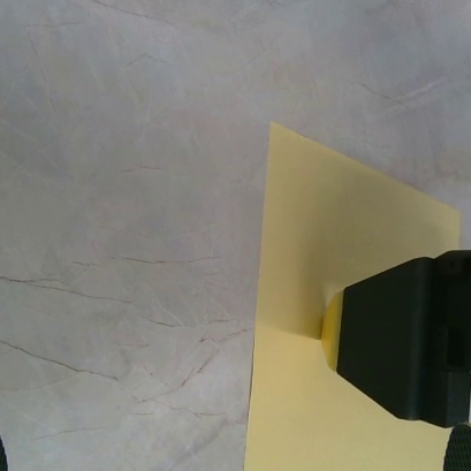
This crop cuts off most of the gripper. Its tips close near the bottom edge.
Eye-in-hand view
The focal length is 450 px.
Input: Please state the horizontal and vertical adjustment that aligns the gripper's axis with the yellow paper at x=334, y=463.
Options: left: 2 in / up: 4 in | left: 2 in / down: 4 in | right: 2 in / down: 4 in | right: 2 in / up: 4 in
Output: right: 2 in / down: 4 in
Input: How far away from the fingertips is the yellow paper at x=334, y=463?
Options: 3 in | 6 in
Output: 6 in
